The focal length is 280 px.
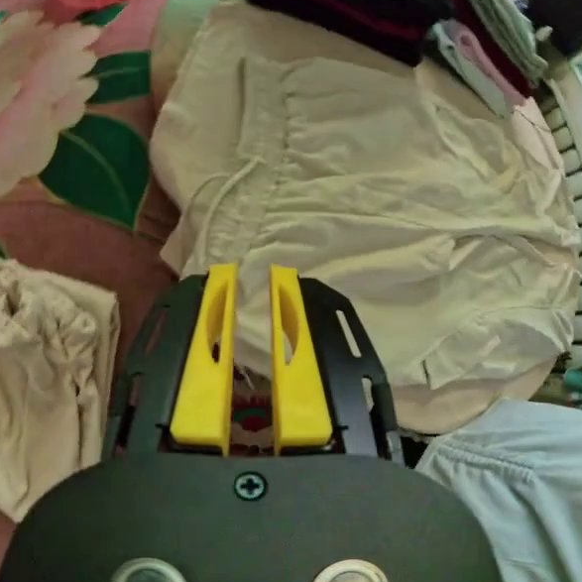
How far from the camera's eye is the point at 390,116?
1.129 ft

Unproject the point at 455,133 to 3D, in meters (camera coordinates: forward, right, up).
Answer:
(0.382, 0.284, 0.253)

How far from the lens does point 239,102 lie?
0.268m

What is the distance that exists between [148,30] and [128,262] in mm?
409

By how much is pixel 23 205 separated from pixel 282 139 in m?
0.349

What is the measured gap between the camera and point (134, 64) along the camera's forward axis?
29.3 cm

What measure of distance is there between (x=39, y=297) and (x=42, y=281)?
0.046 metres

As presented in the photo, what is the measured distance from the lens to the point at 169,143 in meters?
0.241

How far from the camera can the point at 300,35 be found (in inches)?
12.01

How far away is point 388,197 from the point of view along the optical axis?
0.314m

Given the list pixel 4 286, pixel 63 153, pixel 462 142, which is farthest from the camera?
pixel 462 142

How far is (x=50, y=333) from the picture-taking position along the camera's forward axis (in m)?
0.196

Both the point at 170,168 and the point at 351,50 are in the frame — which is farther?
the point at 351,50

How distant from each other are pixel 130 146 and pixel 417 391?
48.4 centimetres

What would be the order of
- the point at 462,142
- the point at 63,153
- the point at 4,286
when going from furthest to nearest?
the point at 462,142, the point at 63,153, the point at 4,286

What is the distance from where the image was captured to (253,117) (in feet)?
0.894

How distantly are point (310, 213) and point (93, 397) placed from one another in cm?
29.3

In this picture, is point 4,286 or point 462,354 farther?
point 462,354

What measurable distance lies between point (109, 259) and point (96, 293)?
54mm

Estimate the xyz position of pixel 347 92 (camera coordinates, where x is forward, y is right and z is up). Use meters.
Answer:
(0.321, 0.085, 0.267)

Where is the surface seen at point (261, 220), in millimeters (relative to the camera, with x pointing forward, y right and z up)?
(270, -29, 69)

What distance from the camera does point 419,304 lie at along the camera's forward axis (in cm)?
32.2
